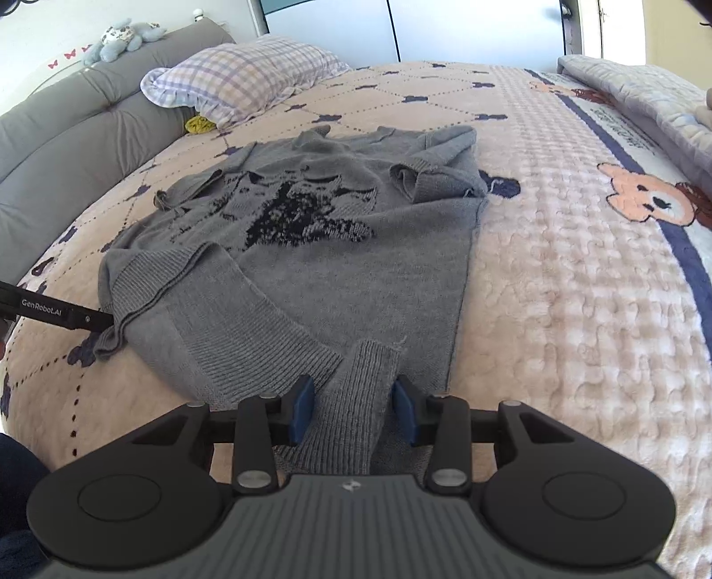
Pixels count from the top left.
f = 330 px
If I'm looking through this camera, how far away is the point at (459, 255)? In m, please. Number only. 0.217
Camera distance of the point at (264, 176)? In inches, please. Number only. 14.8
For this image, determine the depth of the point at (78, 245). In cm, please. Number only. 43.7
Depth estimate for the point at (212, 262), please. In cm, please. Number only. 24.7
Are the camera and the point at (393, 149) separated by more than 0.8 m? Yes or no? No
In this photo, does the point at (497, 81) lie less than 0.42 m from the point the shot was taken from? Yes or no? No
